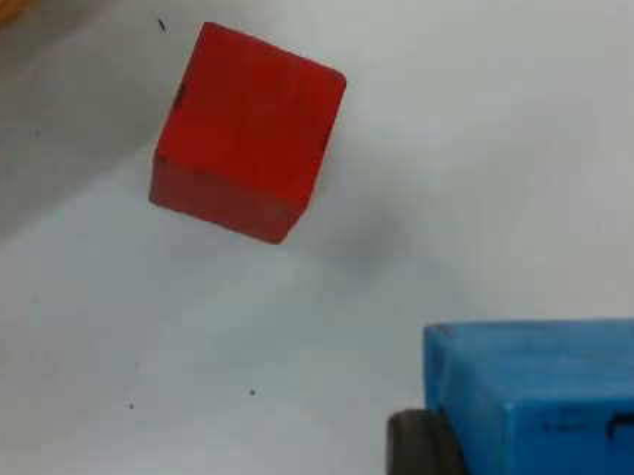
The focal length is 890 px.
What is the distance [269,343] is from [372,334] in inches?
1.49

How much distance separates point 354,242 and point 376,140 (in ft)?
0.14

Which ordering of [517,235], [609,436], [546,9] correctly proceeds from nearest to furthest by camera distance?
[609,436] → [517,235] → [546,9]

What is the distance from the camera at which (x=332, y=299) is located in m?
0.32

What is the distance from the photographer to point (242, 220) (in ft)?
1.00

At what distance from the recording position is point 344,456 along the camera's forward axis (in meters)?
0.31

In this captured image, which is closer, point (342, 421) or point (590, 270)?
point (342, 421)

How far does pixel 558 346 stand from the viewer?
113 millimetres

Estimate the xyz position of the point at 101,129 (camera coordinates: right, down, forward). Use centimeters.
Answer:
(-7.7, -3.9, 31.9)

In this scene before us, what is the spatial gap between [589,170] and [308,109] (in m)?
0.14

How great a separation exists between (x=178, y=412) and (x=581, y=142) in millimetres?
193

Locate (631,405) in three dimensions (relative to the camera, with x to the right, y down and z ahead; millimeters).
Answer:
(31, 17, 90)

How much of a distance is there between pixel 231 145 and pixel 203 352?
77 millimetres

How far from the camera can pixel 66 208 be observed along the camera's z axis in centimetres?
30.8

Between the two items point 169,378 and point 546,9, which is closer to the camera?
point 169,378

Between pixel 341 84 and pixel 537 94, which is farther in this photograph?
pixel 537 94

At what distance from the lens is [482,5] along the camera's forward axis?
0.37 metres

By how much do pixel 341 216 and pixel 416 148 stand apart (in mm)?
42

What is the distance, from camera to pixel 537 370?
0.10m

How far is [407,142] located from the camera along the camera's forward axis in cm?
34.6

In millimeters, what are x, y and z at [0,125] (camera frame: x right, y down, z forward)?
(-110, -39, 310)

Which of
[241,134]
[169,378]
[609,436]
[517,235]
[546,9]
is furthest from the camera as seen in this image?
[546,9]

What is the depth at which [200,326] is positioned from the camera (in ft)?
1.01
